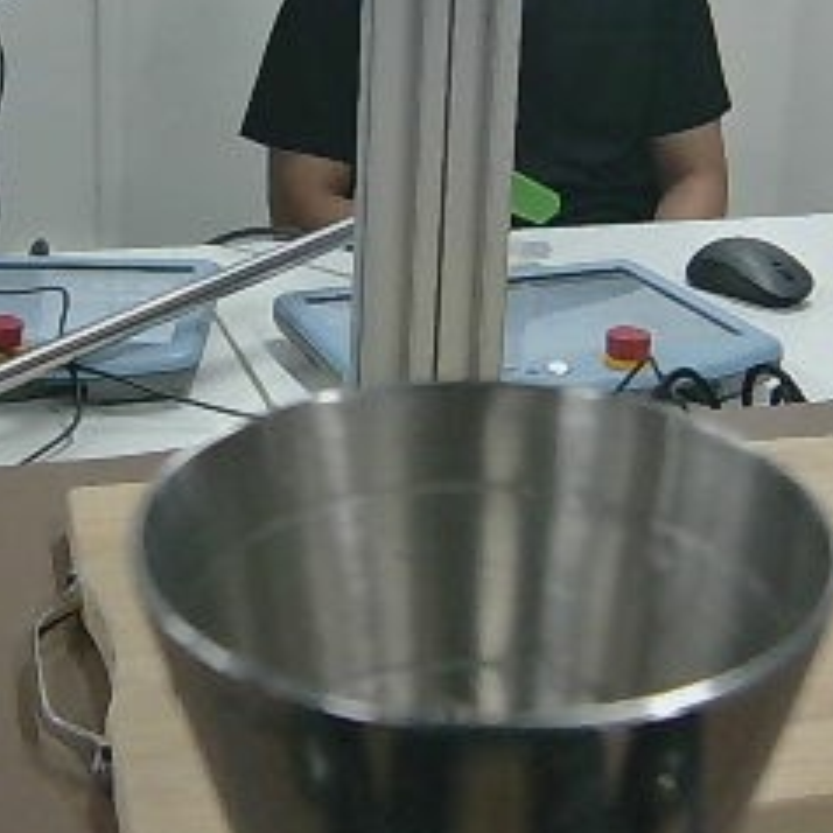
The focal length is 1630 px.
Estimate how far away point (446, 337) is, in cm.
68.8
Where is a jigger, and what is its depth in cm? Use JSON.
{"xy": [488, 631], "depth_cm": 14.0}
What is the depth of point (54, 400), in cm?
102.5
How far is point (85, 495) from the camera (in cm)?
61.6
